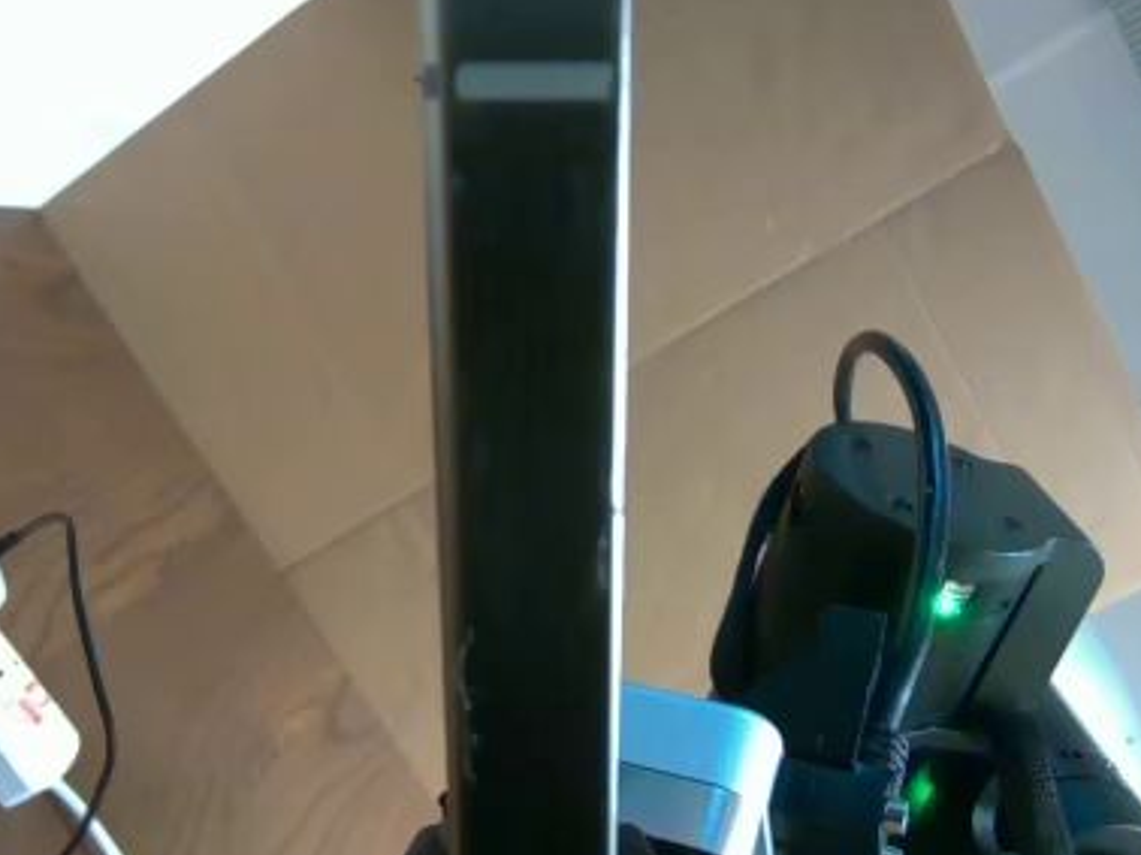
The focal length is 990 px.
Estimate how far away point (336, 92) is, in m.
0.85
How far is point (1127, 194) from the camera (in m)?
3.05
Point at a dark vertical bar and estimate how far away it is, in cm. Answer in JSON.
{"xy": [526, 77], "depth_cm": 4.8}
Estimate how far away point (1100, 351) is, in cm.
82.5
